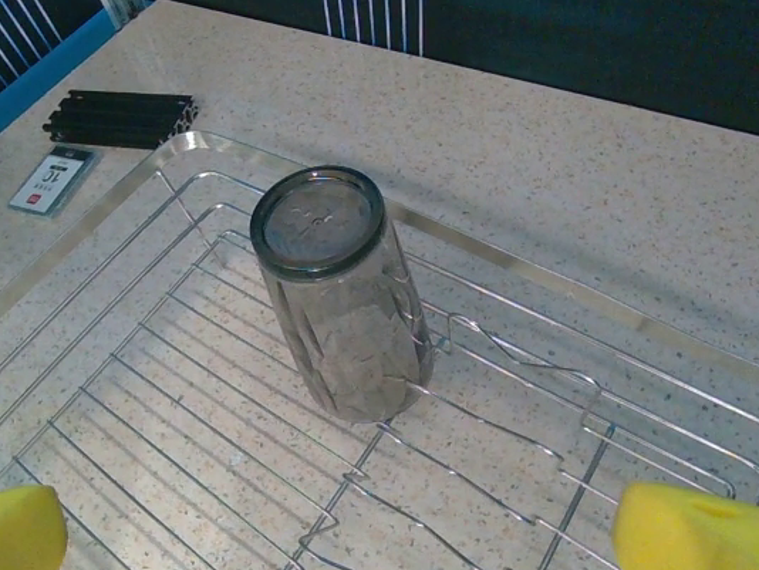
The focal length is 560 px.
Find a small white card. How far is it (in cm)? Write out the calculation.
Location: (60, 172)
Endpoints: (28, 210), (79, 149)
Apparent size = sqrt((79 - 28)^2 + (210 - 149)^2) = 80 px
True size ≈ 8.0 cm
Distance from the camera = focal length * true size / apparent size = 560 * 8.0 / 80 = 56.0 cm
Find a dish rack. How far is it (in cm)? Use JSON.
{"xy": [233, 513], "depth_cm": 32.4}
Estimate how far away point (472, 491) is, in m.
0.329
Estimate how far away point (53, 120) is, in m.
0.567
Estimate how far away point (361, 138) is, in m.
0.505
